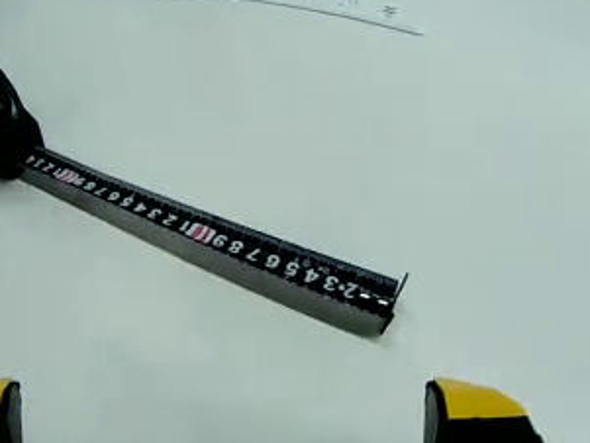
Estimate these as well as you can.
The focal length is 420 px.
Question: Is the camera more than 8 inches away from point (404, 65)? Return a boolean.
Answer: True

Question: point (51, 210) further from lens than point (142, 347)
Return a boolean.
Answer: True

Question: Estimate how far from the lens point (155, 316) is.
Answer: About 7.6 inches.

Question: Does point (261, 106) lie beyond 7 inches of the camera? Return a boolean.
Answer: True

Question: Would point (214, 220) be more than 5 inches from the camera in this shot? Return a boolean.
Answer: True

